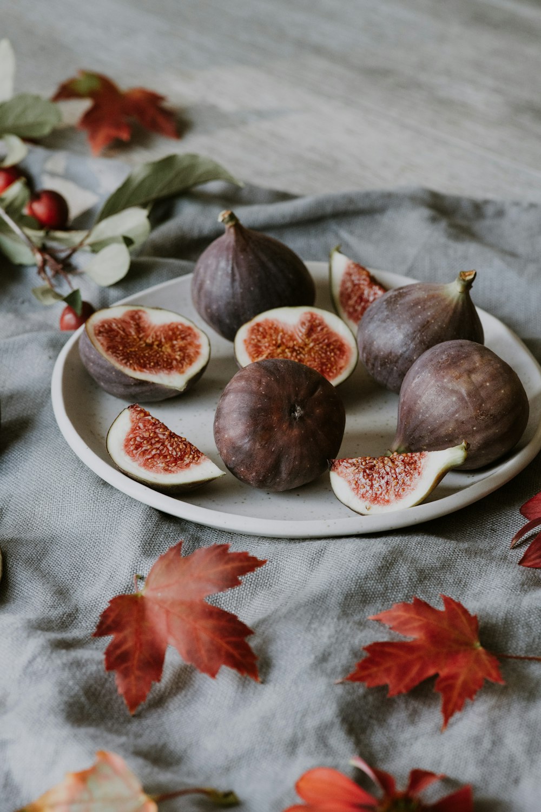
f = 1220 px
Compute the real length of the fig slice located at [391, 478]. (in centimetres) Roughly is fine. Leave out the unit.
5
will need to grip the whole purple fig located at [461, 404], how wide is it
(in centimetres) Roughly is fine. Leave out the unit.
5
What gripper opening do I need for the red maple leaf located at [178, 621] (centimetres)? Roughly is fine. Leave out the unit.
6
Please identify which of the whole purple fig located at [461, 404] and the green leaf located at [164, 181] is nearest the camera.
whole purple fig
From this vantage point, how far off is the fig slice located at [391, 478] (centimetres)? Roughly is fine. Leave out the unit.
44
